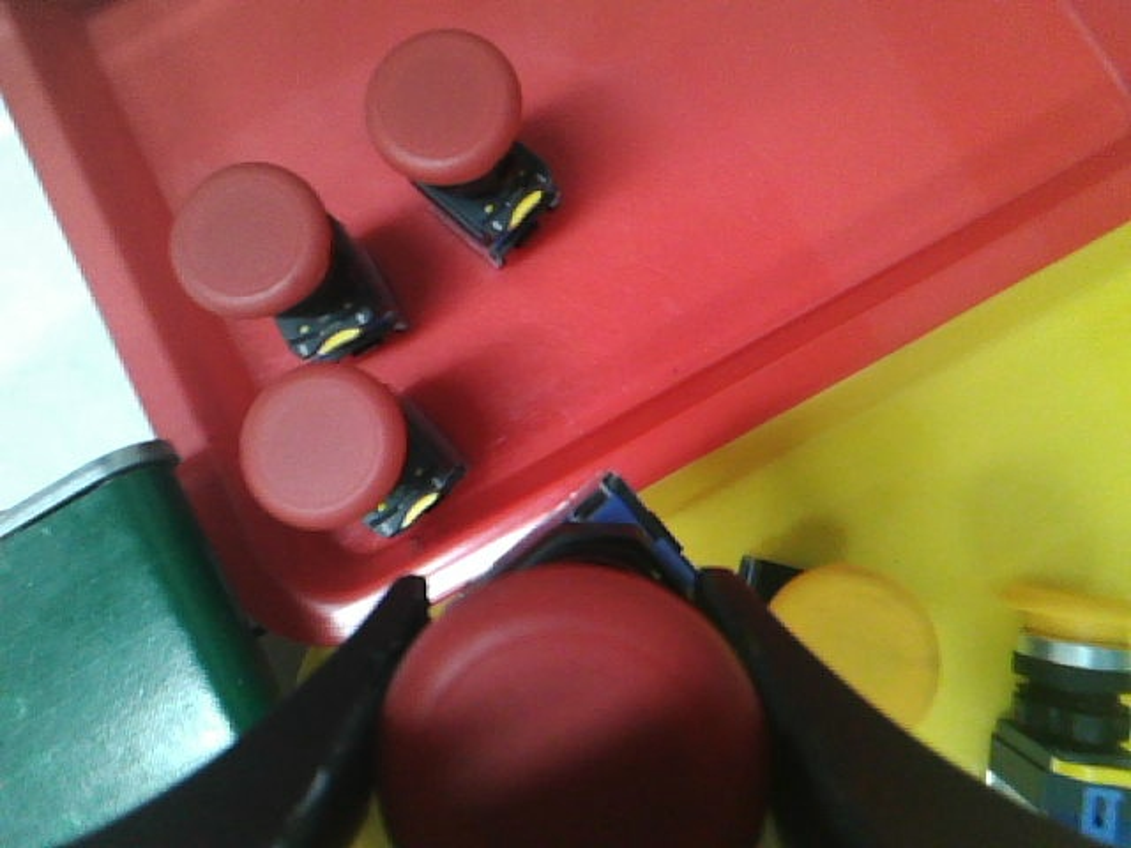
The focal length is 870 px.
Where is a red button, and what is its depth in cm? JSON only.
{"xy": [446, 96], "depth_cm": 21.3}
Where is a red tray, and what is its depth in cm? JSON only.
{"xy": [799, 181], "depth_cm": 27.7}
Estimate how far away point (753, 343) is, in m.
0.27
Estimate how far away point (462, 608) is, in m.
0.08
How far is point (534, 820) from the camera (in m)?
0.07
